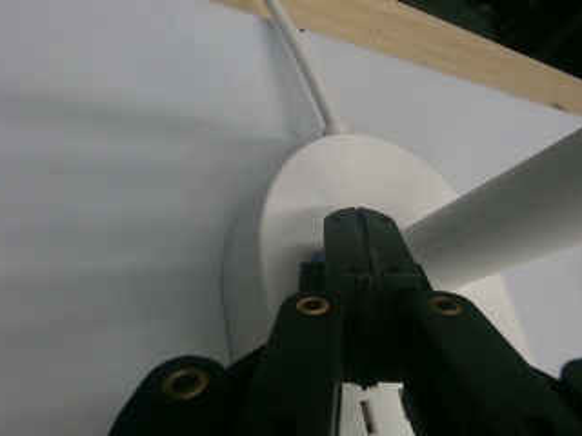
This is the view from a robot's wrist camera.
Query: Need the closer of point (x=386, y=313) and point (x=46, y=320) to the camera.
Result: point (x=386, y=313)
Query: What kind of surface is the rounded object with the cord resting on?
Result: A plain, pale whitish surface
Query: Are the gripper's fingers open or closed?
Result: Closed
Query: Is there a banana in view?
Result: No
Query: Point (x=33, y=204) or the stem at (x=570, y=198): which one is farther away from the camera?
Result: point (x=33, y=204)
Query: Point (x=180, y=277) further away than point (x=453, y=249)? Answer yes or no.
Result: yes
